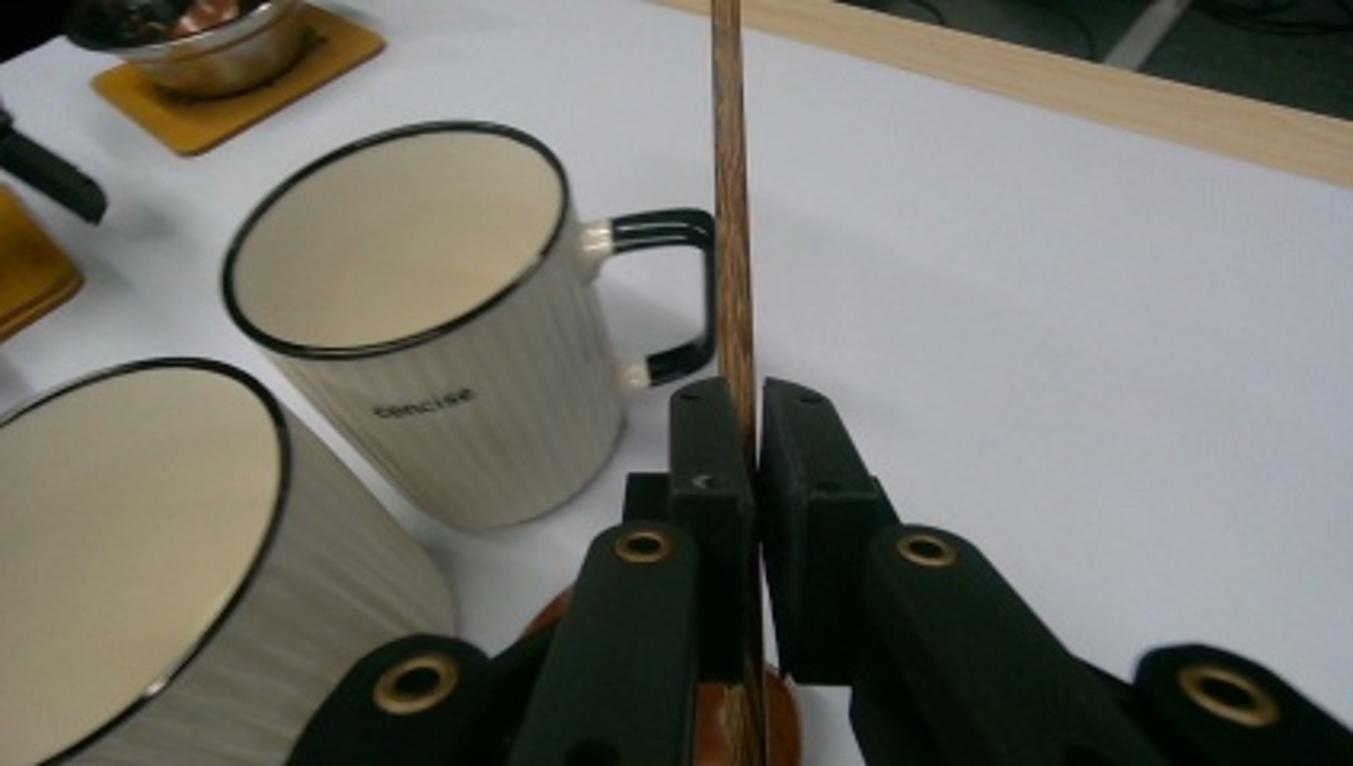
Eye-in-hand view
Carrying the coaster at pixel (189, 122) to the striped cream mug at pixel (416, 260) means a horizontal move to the right in the frame.
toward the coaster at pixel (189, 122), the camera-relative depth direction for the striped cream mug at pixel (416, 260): farther
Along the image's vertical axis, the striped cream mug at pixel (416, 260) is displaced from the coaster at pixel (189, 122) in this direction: down.
